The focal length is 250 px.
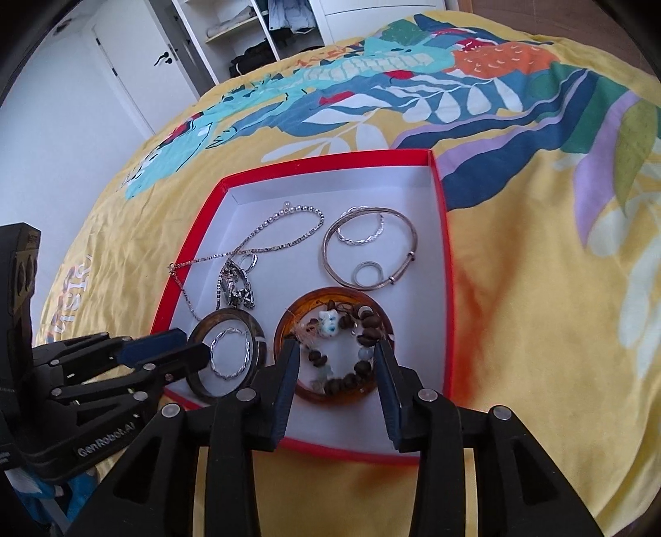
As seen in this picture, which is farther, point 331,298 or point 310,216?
point 310,216

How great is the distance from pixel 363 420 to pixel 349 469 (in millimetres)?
30

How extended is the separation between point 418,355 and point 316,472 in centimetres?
8.9

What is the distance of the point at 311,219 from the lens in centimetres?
21.2

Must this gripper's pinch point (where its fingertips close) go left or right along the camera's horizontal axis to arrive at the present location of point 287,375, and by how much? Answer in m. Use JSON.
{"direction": "left", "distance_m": 0.020}

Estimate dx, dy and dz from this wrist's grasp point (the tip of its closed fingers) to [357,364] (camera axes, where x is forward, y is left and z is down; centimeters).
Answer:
(0.8, -1.1, 1.0)

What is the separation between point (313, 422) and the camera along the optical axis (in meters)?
0.134

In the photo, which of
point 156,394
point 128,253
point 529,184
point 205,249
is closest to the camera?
point 156,394

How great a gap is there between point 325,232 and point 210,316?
115 millimetres

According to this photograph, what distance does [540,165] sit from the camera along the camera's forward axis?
15.2cm

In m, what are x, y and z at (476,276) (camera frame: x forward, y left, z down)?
(0.143, -0.088, -0.003)

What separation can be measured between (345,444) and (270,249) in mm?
158

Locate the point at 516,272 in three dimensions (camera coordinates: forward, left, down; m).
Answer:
(0.118, -0.102, -0.005)

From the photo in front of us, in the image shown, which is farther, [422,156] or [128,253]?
[128,253]

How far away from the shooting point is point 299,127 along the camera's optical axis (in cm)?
30.1

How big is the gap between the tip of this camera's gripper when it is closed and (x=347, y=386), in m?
0.021

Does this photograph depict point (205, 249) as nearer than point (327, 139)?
Yes

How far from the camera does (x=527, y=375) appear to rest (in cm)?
9.8

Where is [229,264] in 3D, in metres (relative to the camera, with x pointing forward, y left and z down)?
(0.205, 0.092, -0.015)

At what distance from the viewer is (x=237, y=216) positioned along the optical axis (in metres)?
0.244

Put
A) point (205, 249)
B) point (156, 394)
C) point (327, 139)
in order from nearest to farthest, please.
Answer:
point (156, 394) < point (205, 249) < point (327, 139)

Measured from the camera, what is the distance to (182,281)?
18.9 centimetres

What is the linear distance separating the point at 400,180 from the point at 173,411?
0.696 ft

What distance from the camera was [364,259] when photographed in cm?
17.9

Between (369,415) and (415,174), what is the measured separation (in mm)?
178

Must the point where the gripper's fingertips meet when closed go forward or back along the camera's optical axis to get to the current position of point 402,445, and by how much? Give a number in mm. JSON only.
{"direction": "back", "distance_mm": 66}

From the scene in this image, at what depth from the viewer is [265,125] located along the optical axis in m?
0.349
